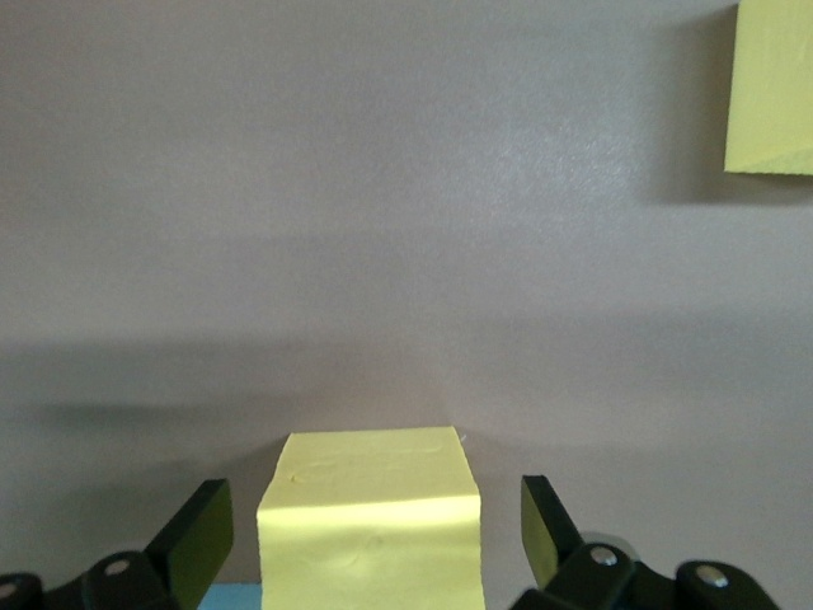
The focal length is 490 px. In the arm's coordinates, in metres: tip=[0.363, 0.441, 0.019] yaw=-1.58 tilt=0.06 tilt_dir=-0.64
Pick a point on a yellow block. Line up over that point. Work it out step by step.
Yellow block: at (369, 515)
Spot straight below the gripper: (377, 486)
Error right in the image ≈ -0.001 m
Error up in the image ≈ 0.008 m (measured parallel to the ground, though from here the point appears below the landing spot)
Image right, in the arm's axes = (cos(yaw), sin(yaw)) = (cos(-1.58), sin(-1.58)) = (-0.009, -1.000)
Image up, in the arm's axes = (-sin(yaw), cos(yaw)) = (1.000, -0.009)
Move = error right × image right + error up × image up = -0.001 × (-0.009, -1.000) + 0.008 × (1.000, -0.009) = (0.008, 0.001) m
Target = tip + move = (0.363, 0.441) + (0.008, 0.001) = (0.371, 0.442) m
Length of the move = √(0.008² + 0.001²) = 0.008 m
Lined up already (within 0.02 m)? 0.008 < 0.02, so yes
